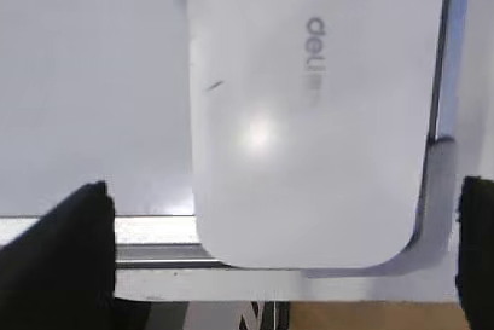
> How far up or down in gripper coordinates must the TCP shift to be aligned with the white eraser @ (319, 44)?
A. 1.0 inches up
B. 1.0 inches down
A
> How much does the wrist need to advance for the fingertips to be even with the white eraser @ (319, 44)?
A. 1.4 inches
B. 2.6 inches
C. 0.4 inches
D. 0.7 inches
A
